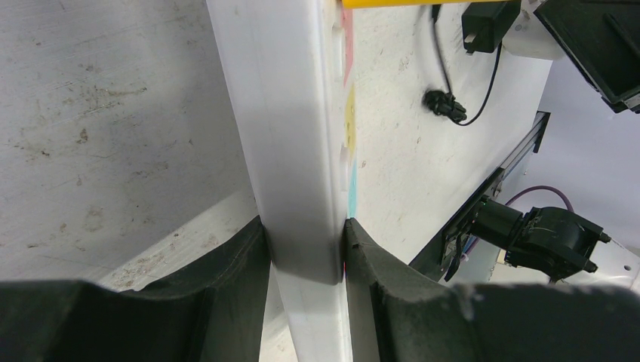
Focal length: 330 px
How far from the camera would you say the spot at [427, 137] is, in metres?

0.30

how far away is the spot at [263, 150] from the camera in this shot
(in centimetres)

10

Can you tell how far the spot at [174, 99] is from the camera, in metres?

0.13

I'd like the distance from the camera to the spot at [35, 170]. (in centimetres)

10

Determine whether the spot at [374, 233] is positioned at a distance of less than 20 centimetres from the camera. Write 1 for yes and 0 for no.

0

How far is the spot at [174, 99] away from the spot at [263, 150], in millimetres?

54

